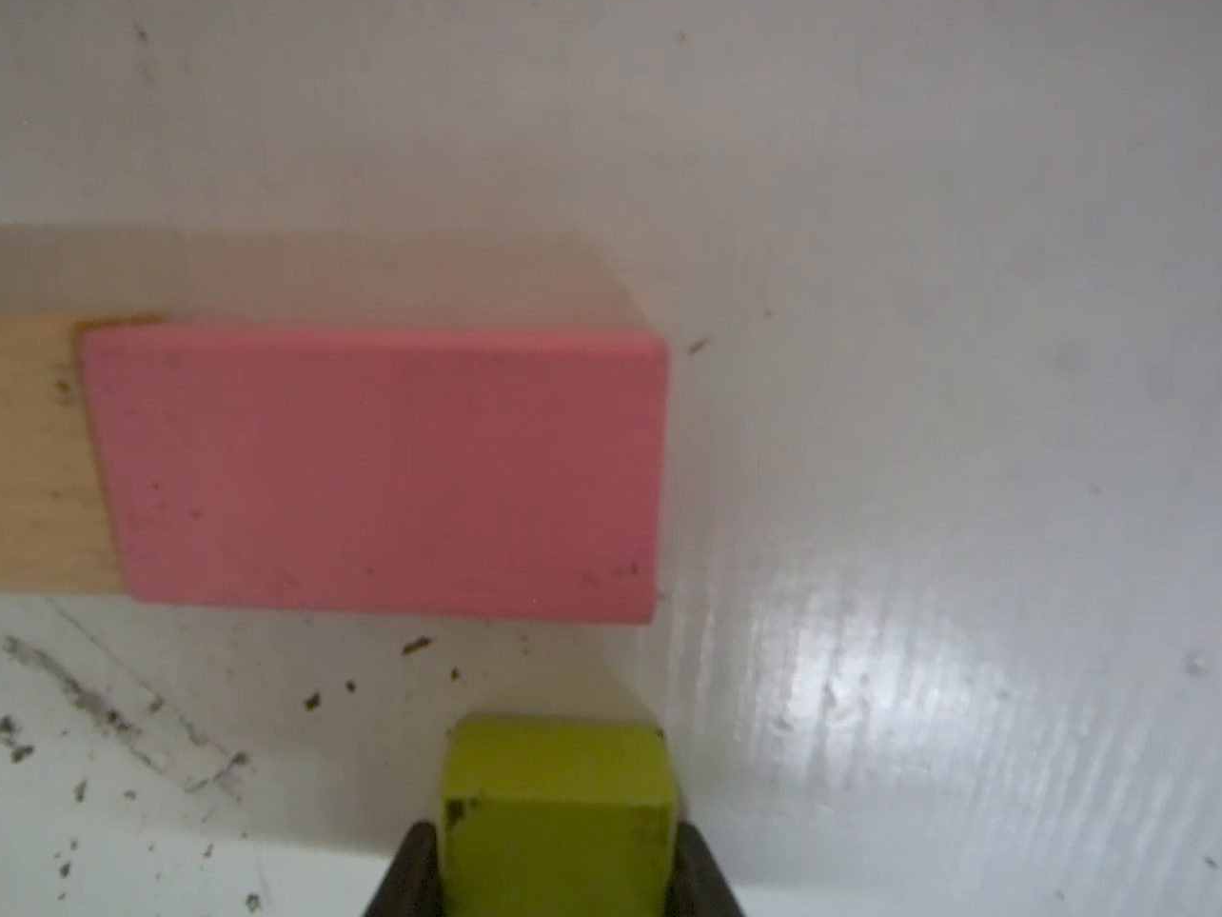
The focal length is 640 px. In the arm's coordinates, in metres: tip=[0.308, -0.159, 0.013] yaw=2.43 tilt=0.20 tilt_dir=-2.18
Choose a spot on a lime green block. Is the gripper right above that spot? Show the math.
Lime green block: pixel (555, 857)
Going straight down, the gripper lands at: (556, 855)
Gap right in the image ~ 0.000 m
Gap up in the image ~ 0.013 m
Image right, in the arm's axes = (cos(yaw), sin(yaw)) = (cos(2.43), sin(2.43)) = (-0.757, 0.653)
Image up, in the arm's axes = (-sin(yaw), cos(yaw)) = (-0.653, -0.757)
Move = gap right * image right + gap up * image up = 0.000 * (-0.757, 0.653) + 0.013 * (-0.653, -0.757) = (-0.008, -0.010) m
New position = tip + move = (0.308, -0.159) + (-0.008, -0.010) = (0.300, -0.169) m
Length of the move = sqrt((-0.008)**2 + (-0.010)**2) = 0.013 m
Lined up (within 0.02 m)? 0.013 < 0.02, so yes
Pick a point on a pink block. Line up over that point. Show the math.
Pink block: pixel (376, 481)
Going straight down, the gripper lands at: (556, 855)
Gap right in the image ~ -0.018 m
Gap up in the image ~ 0.057 m
Image right, in the arm's axes = (cos(yaw), sin(yaw)) = (cos(2.43), sin(2.43)) = (-0.757, 0.653)
Image up, in the arm's axes = (-sin(yaw), cos(yaw)) = (-0.653, -0.757)
Move = gap right * image right + gap up * image up = -0.018 * (-0.757, 0.653) + 0.057 * (-0.653, -0.757) = (-0.024, -0.055) m
New position = tip + move = (0.308, -0.159) + (-0.024, -0.055) = (0.284, -0.214) m
Length of the move = sqrt((-0.024)**2 + (-0.055)**2) = 0.060 m
Lined up before moving (within 0.02 m)? 0.060 >= 0.02, so no
